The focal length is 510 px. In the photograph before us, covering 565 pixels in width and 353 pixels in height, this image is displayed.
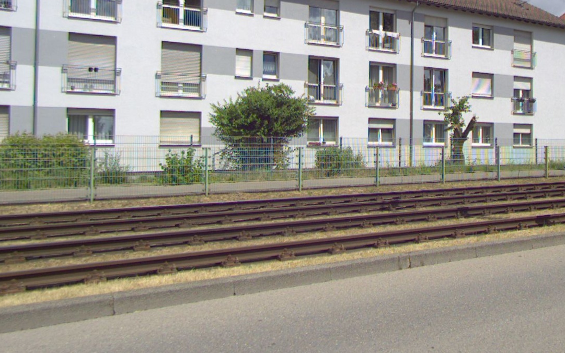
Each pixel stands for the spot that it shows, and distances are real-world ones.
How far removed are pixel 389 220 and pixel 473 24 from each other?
2463 centimetres

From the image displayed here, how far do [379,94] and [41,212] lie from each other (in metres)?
19.0

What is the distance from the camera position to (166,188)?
42.1ft

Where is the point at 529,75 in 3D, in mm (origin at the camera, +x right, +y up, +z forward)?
(15261, 5909, 30081)

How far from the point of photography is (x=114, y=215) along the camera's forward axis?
10350mm

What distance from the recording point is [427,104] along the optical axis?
27085 millimetres

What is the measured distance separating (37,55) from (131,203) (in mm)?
11202

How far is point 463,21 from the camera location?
90.8 ft

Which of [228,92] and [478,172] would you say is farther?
[228,92]

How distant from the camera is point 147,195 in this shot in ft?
39.6

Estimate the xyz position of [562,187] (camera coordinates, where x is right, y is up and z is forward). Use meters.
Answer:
(7.93, -0.32, 13.93)

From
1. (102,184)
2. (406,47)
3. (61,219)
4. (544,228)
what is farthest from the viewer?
(406,47)

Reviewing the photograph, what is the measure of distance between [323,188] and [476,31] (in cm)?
1964

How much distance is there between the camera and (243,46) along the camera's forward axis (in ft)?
75.5

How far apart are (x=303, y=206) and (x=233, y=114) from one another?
8.86 meters

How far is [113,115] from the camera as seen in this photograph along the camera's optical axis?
68.7 ft

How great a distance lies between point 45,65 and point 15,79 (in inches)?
43.4

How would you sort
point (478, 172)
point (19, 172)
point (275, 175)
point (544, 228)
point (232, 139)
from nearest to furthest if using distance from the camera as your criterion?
point (544, 228), point (19, 172), point (275, 175), point (478, 172), point (232, 139)

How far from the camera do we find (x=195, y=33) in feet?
71.8

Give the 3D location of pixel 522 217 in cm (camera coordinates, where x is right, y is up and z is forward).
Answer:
(430, -72, 891)

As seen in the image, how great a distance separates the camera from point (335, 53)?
24.6 m

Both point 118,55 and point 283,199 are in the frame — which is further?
point 118,55

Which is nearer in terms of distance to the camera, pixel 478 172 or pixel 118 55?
pixel 478 172
